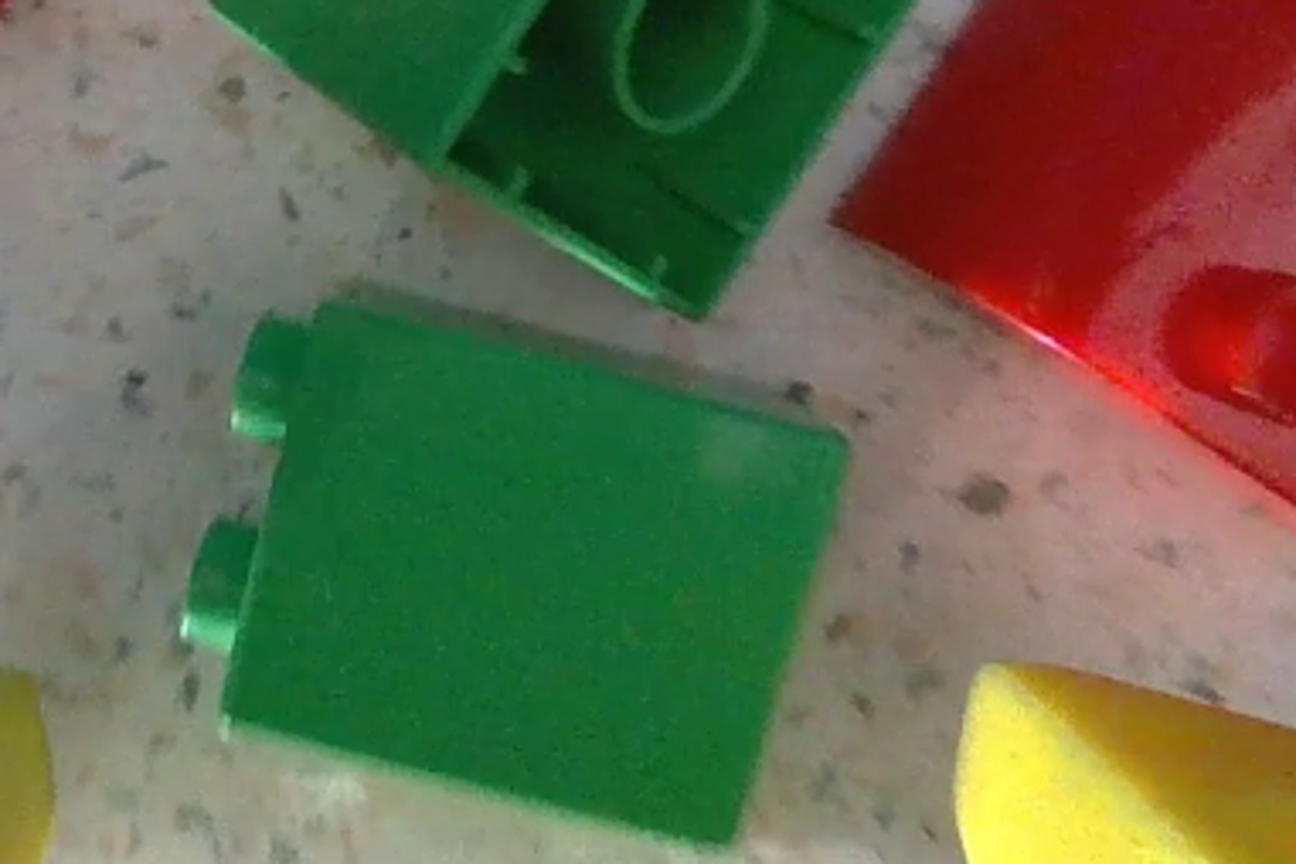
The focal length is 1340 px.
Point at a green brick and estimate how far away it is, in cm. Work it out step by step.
Location: (528, 569)
Opposite edges: (268, 499), (798, 637)
Apparent span = √((798 − 268)² + (637 − 499)²) = 548 px
Physical span ≈ 3.8 cm
Depth = focal length × physical span / apparent span = 1340 × 3.8 / 548 = 9.3 cm
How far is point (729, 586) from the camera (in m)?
0.09
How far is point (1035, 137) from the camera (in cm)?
9.1
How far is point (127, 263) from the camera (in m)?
0.11
